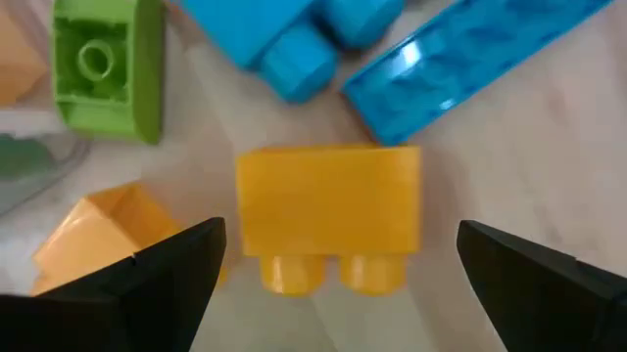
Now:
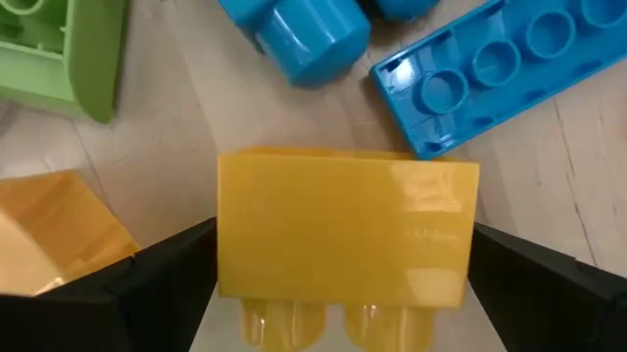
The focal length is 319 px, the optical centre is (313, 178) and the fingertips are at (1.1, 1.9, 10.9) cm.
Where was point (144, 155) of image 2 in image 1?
[185, 164]
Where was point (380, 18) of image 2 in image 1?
[347, 45]
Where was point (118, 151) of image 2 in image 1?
[166, 163]
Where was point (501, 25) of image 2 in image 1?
[438, 40]
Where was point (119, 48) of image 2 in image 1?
[159, 89]
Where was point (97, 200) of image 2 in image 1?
[153, 203]
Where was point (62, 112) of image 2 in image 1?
[126, 140]
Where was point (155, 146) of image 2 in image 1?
[191, 156]
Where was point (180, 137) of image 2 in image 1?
[209, 148]
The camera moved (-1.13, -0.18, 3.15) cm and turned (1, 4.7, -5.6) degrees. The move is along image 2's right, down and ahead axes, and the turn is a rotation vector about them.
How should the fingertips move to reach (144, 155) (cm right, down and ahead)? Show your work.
In image 1: (185, 164)
Lens distortion: small, but the parallax is too slight for a reliable depth
Depth ≈ 10.9 cm
Right of the camera = (x − centre x) × depth ÷ focal length = (144 − 313) × 10.9 ÷ 319 = -5.8 cm
Down from the camera = (y − centre y) × depth ÷ focal length = (155 − 178) × 10.9 ÷ 319 = -0.8 cm
Offset = (right, down, depth) − fingertips = (-5.8, -0.8, 10.9) − (1.1, 1.9, 10.9) = (-6.9, -2.7, 0.0) cm
Is that point where the fingertips would close? no
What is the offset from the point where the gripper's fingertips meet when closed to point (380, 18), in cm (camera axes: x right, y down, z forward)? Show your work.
In image 1: (347, 45)
Lens distortion: small
Corrected for the turn = (347, 45) rotated by (-1, -4.7, 5.6) degrees = (333, 55)
Shift in x = 333 − 380 = -47 px
Pixels from centre = 333 − 313 = 20 px
Depth = (focal length × move right − pixels from centre × move ahead) ÷ shift = (319 × (-1.13) − 20 × 3.15) ÷ (-47) = (-360.47 − 63) ÷ (-47) = -423.47 ÷ (-47) = 9.0 cm
Right of the camera = (x − centre x) × depth ÷ focal length = (380 − 313) × 9.0 ÷ 319 = 1.9 cm
Down from the camera = (y − centre y) × depth ÷ focal length = (18 − 178) × 9.0 ÷ 319 = -4.5 cm
Offset = (right, down, depth) − fingertips = (1.9, -4.5, 9.0) − (1.1, 1.9, 10.9) = (0.8, -6.4, -1.9) cm
Is that point where the fingertips would close? no
